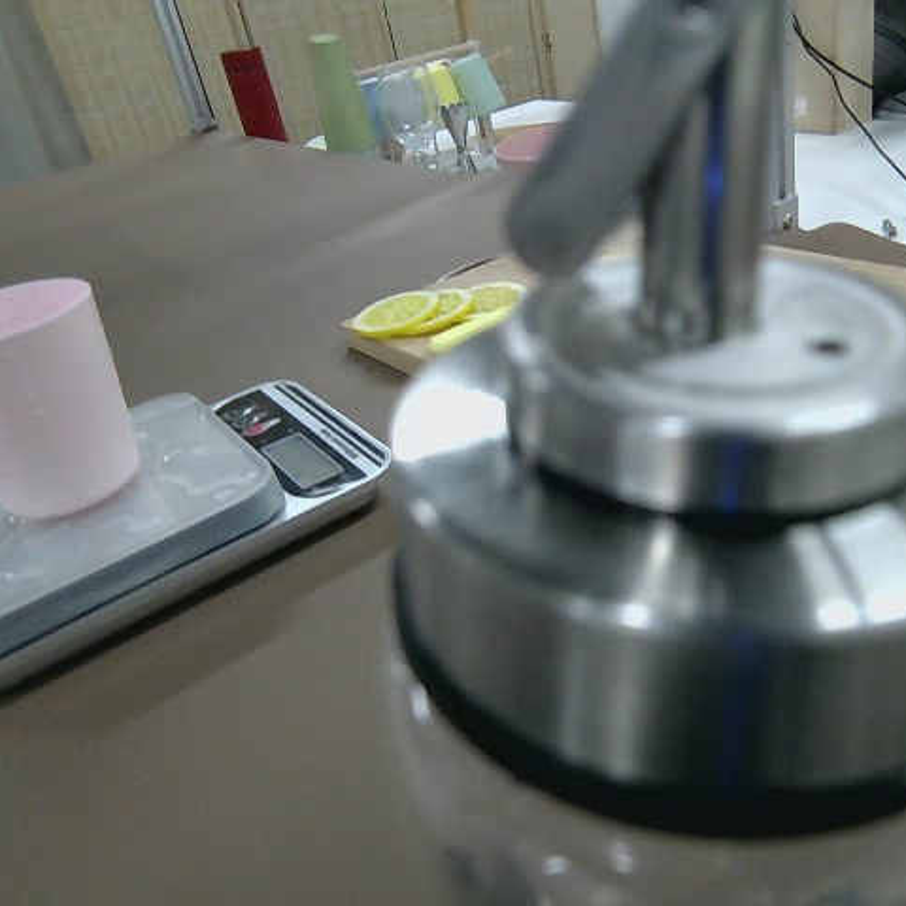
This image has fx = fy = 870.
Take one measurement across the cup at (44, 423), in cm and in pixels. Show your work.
Real size ≈ 10.4 cm
Edge pixels: (6, 288), (69, 511)
Apparent size = sqrt((69 - 6)^2 + (511 - 288)^2) = 232 px
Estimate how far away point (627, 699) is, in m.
0.185
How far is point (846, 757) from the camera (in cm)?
20.5
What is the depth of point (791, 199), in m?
0.626
